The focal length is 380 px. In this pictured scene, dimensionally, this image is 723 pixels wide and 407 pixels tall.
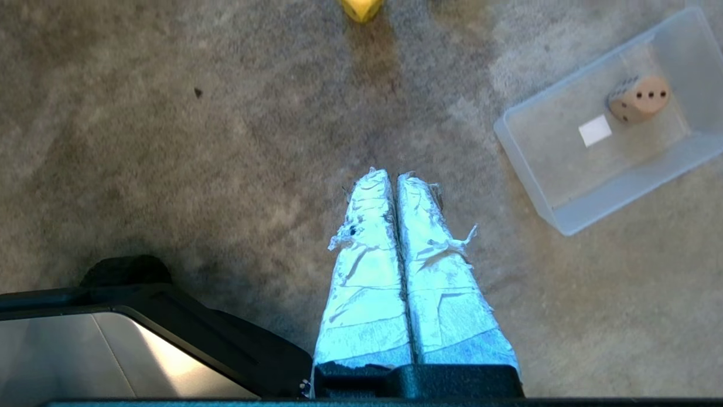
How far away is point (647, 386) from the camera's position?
1.896 feet

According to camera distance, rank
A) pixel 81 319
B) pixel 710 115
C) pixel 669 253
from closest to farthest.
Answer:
pixel 81 319, pixel 710 115, pixel 669 253

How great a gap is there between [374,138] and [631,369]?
53.2cm

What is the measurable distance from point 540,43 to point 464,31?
10.8 centimetres

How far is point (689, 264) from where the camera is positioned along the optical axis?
556 mm

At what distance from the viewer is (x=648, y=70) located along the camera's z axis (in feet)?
1.73

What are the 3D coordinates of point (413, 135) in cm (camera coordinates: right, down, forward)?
(7.5, -9.6, 54.2)

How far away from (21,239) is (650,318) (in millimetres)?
966

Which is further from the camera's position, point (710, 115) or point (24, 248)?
point (24, 248)

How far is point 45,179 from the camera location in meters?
0.56

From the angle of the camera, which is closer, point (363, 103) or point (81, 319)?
point (81, 319)

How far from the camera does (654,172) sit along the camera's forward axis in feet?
1.64

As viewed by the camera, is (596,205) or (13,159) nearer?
(596,205)

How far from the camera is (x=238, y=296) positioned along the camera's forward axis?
57.4cm

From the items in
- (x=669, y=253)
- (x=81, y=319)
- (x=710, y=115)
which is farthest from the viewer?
(x=669, y=253)

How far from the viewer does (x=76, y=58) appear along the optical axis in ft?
1.78

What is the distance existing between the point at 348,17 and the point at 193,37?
0.22m

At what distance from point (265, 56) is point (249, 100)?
0.07 meters

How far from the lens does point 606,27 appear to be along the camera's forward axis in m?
0.52

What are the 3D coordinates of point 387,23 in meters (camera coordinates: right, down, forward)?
(0.036, -0.250, 0.527)

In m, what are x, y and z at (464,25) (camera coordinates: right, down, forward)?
(0.143, -0.247, 0.525)

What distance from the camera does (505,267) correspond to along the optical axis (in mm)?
561
